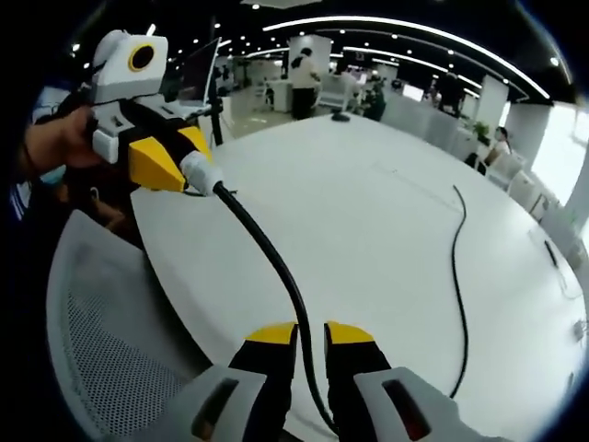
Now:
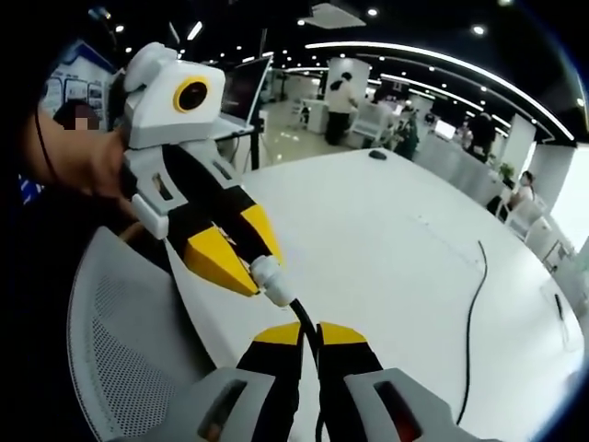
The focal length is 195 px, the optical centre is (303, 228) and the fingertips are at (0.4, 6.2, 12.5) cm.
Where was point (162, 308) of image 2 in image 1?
[137, 288]
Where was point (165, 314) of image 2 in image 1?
[141, 294]
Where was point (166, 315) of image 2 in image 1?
[142, 296]
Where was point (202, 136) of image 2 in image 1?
[152, 91]
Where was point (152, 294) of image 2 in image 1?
[125, 272]
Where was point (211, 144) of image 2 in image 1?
[159, 96]
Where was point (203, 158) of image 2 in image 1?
[152, 105]
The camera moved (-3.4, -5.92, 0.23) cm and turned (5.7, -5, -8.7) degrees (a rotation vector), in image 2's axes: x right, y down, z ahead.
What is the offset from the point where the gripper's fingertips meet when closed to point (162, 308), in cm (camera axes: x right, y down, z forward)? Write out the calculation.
In image 1: (137, 288)
Lens distortion: too large to triangulate
Depth by eye ~ 22.6 cm
Right of the camera ~ -21.8 cm
Down from the camera ~ 12.4 cm
From the fingertips = (right, down, depth) - fingertips = (-21.8, 12.4, 22.6) - (0.4, 6.2, 12.5) = (-22.2, 6.2, 10.1) cm
Between the fingers? no
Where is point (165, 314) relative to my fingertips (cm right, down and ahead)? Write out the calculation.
In image 1: (141, 294)
Lens distortion: too large to triangulate
Depth by eye ~ 22.3 cm
Right of the camera ~ -21.1 cm
Down from the camera ~ 13.1 cm
From the fingertips = (right, down, depth) - fingertips = (-21.1, 13.1, 22.3) - (0.4, 6.2, 12.5) = (-21.5, 6.9, 9.8) cm
Between the fingers? no
